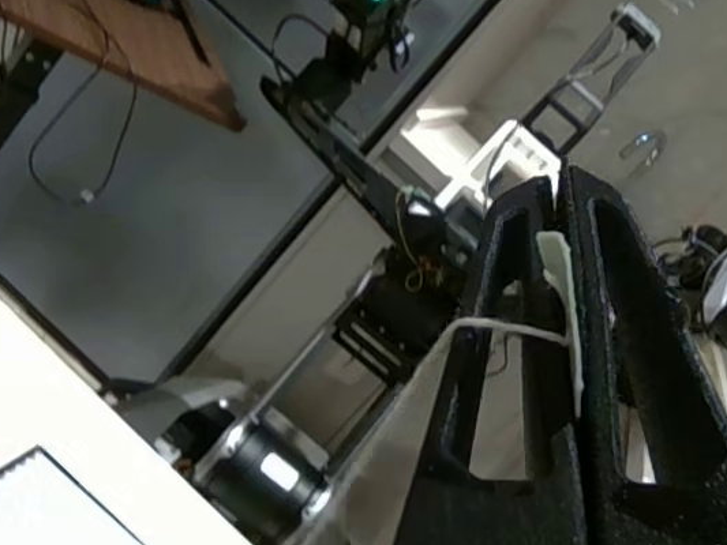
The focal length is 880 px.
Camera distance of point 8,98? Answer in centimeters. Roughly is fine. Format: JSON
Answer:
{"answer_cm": 145}
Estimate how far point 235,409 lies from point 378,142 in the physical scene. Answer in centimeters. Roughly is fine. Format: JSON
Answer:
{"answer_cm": 56}
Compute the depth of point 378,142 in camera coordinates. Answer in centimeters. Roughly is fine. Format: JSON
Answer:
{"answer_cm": 163}
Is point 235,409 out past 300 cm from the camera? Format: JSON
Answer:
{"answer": false}
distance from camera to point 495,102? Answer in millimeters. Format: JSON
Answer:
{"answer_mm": 2088}
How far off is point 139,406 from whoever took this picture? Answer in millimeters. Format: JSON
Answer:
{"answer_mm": 1550}
